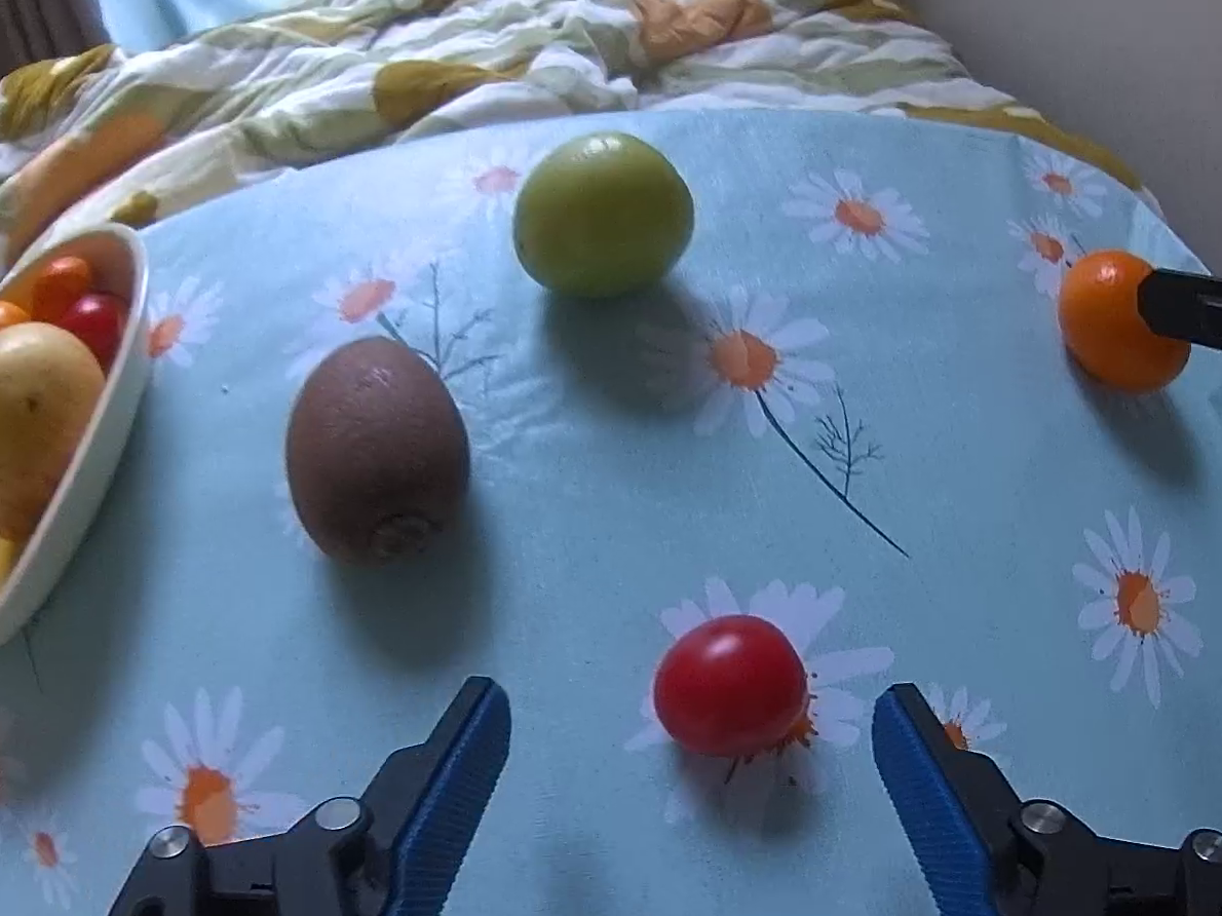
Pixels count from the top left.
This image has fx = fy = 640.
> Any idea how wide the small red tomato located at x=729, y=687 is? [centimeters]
3.3 centimetres
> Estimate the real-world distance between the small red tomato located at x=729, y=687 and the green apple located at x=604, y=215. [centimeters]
13.0 centimetres
